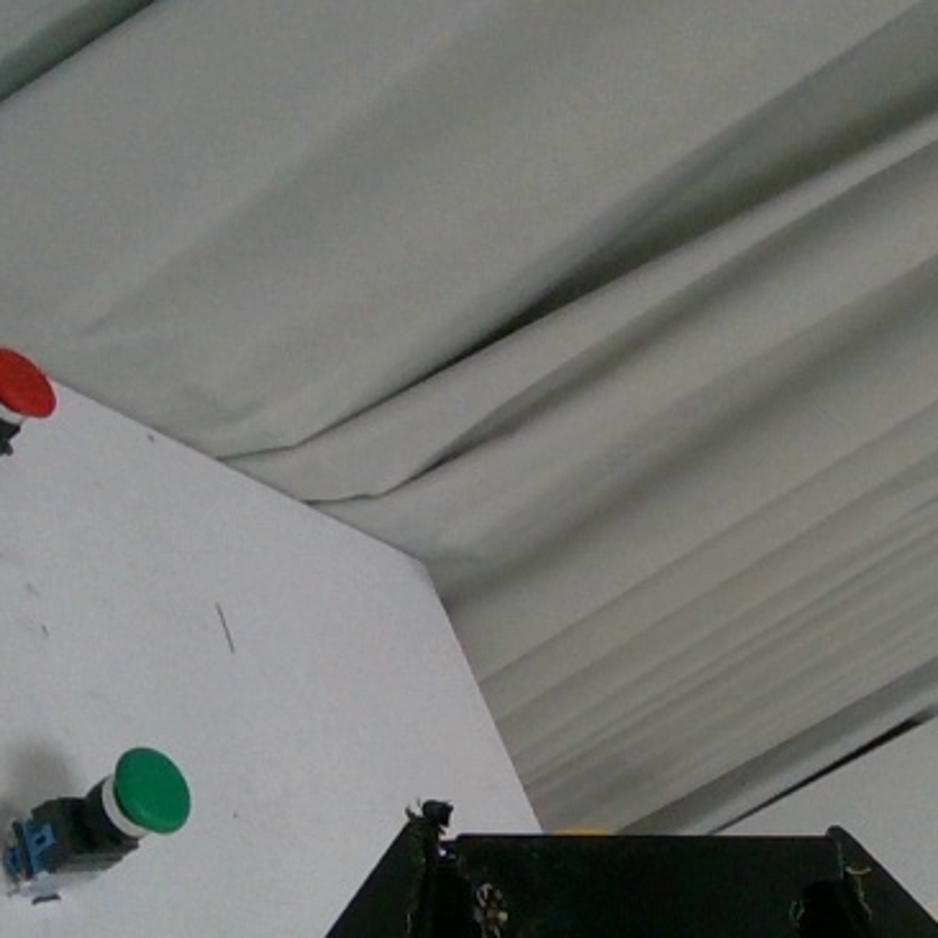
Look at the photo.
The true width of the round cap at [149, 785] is 31 millimeters.
